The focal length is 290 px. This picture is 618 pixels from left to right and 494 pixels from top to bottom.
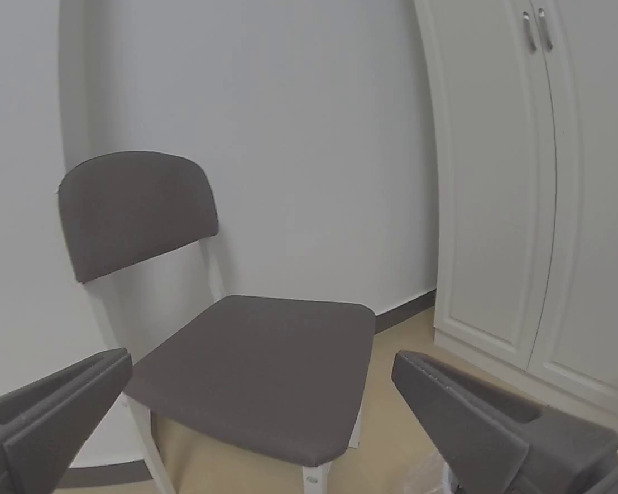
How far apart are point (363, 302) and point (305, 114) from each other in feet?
2.450

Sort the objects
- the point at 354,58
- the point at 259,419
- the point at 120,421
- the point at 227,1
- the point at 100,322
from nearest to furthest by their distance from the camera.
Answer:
1. the point at 259,419
2. the point at 100,322
3. the point at 120,421
4. the point at 227,1
5. the point at 354,58

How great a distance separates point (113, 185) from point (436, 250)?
133.1cm

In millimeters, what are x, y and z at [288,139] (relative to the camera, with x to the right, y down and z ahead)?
(-59, -338, 866)

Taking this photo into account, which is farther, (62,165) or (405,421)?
(405,421)

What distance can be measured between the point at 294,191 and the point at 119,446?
865 millimetres

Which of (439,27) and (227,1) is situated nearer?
(227,1)

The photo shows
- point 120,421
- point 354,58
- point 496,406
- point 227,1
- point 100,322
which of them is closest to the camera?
point 496,406

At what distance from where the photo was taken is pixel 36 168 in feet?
1.135

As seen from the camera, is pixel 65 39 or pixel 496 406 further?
pixel 65 39

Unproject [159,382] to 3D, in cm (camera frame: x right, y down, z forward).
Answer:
(-22.4, 21.8, 39.3)

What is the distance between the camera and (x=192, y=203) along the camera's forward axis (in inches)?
23.47

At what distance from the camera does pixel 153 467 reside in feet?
1.601

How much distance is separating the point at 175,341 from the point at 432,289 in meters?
1.246

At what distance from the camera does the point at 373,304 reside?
120.3cm

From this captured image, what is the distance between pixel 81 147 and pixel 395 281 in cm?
120.8

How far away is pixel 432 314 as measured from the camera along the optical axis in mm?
1369

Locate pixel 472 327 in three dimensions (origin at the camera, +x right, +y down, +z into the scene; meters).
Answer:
(0.581, 0.292, 0.967)

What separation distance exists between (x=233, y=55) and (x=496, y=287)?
3.549 feet

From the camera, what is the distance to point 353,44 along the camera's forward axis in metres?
0.914

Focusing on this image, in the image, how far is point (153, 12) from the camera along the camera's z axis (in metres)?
0.574

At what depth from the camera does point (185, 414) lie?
0.350 meters

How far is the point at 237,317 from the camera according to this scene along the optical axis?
0.593 m
